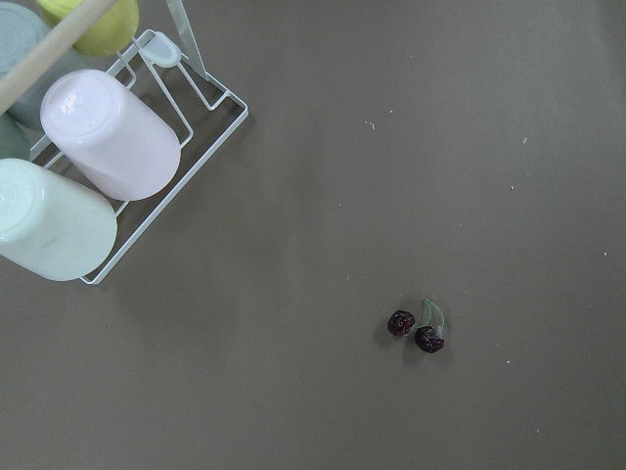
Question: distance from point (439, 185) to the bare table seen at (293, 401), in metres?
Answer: 0.257 metres

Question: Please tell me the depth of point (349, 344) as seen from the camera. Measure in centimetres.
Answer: 43.6 centimetres

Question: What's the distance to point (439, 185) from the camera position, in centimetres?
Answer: 46.7 centimetres

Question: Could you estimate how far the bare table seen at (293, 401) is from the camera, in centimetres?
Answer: 42.4 centimetres

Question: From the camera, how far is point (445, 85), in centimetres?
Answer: 48.5 centimetres

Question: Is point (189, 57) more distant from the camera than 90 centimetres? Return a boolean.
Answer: False

